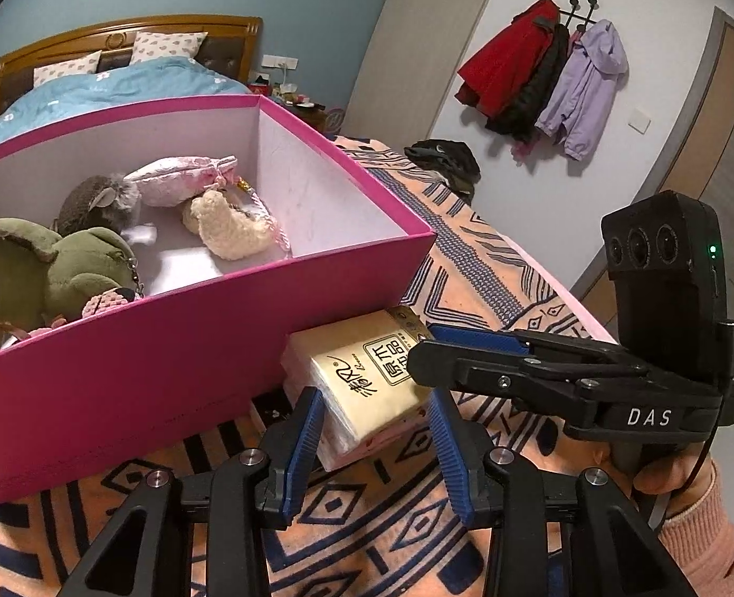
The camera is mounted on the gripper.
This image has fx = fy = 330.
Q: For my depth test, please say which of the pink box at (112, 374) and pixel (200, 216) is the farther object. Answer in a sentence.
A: Between pixel (200, 216) and the pink box at (112, 374), the one that lies farther from the camera is pixel (200, 216).
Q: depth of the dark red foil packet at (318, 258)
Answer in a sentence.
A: I can't tell, because I don't see any dark red foil packet.
